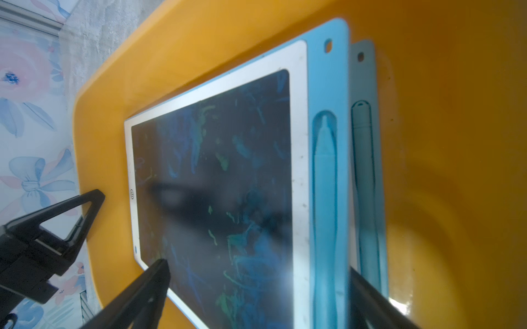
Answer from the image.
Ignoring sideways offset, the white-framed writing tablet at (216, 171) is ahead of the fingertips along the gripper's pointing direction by 0.056m.
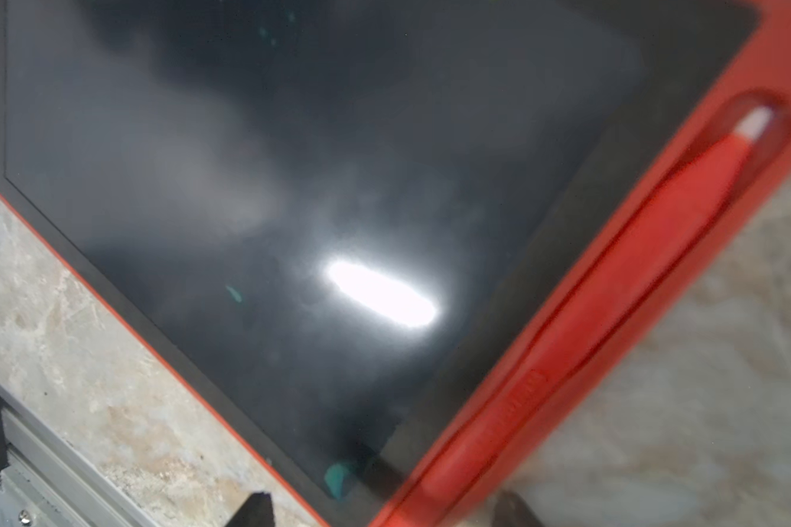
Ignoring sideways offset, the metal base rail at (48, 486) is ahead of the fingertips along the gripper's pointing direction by 0.090m.
